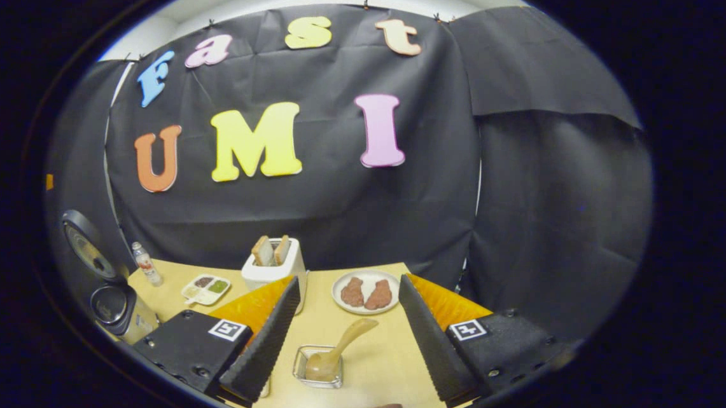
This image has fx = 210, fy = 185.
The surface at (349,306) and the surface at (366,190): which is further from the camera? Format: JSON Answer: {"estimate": "surface at (366,190)"}
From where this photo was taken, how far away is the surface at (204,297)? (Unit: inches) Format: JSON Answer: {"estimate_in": 17}
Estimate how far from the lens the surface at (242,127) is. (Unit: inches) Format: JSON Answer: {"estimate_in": 26}
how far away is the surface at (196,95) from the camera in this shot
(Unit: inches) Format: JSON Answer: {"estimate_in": 21}
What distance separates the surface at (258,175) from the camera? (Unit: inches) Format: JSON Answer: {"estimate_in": 29}
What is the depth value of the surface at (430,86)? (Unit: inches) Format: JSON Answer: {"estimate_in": 31}
